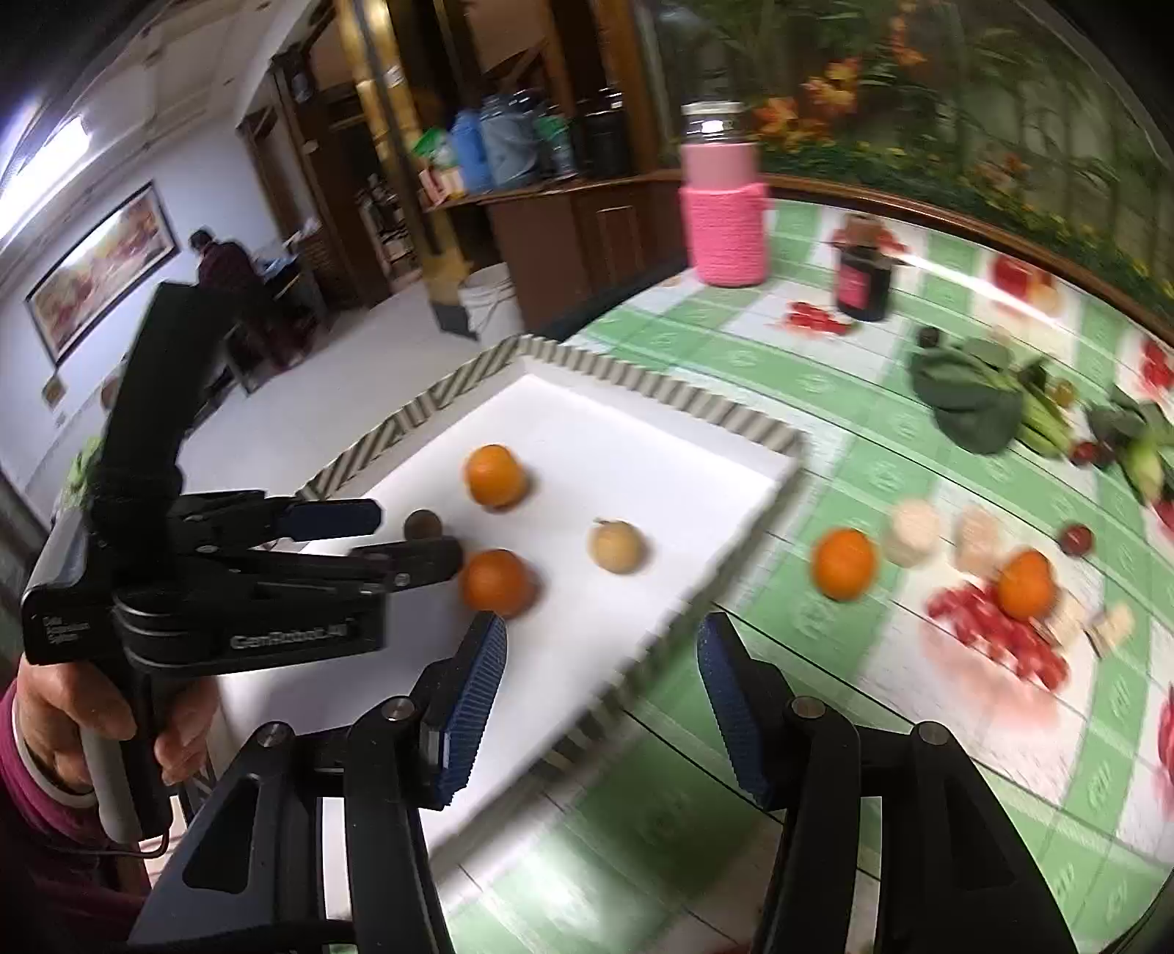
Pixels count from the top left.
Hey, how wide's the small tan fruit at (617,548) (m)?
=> 0.025 m.
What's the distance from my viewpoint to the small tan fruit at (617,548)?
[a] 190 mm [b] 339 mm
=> [a] 190 mm
